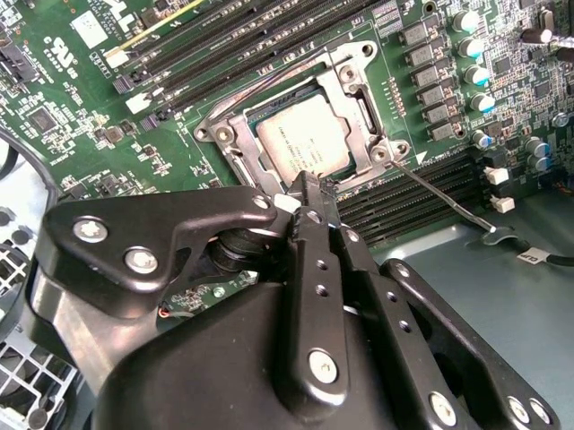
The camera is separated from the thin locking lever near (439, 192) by 21.0cm.
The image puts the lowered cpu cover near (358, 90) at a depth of 17.7cm.
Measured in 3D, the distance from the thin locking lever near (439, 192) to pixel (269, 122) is 10.9cm.
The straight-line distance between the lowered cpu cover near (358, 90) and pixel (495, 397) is 14.2cm.
